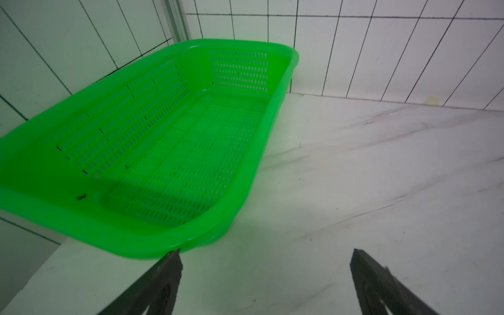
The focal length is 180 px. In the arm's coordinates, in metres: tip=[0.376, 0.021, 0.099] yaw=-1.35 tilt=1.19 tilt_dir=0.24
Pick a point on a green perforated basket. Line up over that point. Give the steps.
Green perforated basket: at (130, 168)
Going straight down, the gripper lands at: (266, 294)
Gap right in the picture ≈ -0.214 m
Gap up in the picture ≈ 0.156 m
Picture right, in the arm's axes = (cos(yaw), sin(yaw)) = (cos(-1.35), sin(-1.35)) = (0.219, -0.976)
Picture up, in the arm's axes = (-sin(yaw), cos(yaw)) = (0.976, 0.219)
Move = gap right × picture right + gap up × picture up = -0.214 × (0.219, -0.976) + 0.156 × (0.976, 0.219) = (0.105, 0.243) m
Goal = tip + move = (0.376, 0.021) + (0.105, 0.243) = (0.481, 0.264) m
Distance to move = √(0.105² + 0.243²) = 0.265 m
Lined up to begin with (within 0.02 m)? 0.265 ≥ 0.02, so no
